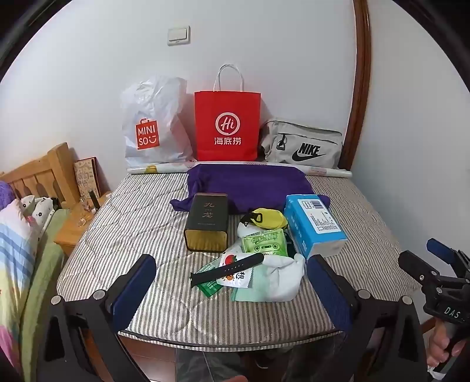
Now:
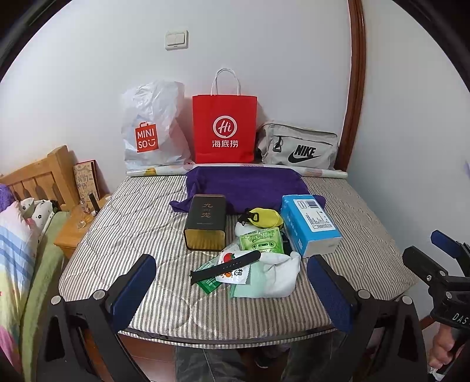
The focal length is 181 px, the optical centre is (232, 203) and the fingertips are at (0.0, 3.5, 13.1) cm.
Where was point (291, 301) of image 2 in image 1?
[294, 305]
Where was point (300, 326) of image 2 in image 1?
[303, 331]
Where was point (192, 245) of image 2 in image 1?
[193, 246]
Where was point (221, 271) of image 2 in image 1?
[223, 273]
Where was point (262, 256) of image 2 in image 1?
[265, 259]
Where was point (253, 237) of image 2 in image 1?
[256, 238]
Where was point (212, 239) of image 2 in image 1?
[214, 240]
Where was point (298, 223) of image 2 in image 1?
[303, 224]
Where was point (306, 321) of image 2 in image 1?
[309, 326]
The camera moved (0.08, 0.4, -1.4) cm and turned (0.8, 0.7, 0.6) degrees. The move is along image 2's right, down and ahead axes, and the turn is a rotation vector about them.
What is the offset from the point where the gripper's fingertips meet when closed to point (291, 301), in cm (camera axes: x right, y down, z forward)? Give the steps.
Match in image 1: (294, 305)
Lens distortion: too large to triangulate
Estimated depth ≈ 27.2 cm
Right of the camera ≈ 10.5 cm
Down from the camera ≈ 17.2 cm
Offset = (right, down, depth) − fingertips = (10.5, 17.2, 27.2) − (0.0, 3.5, 13.1) = (10.5, 13.7, 14.1) cm
Between the fingers? no
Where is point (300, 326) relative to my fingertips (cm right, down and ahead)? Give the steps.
Match in image 1: (303, 331)
Lens distortion: too large to triangulate
Estimated depth ≈ 23.2 cm
Right of the camera ≈ 11.4 cm
Down from the camera ≈ 20.5 cm
Offset = (right, down, depth) − fingertips = (11.4, 20.5, 23.2) − (0.0, 3.5, 13.1) = (11.4, 17.0, 10.1) cm
Between the fingers? no
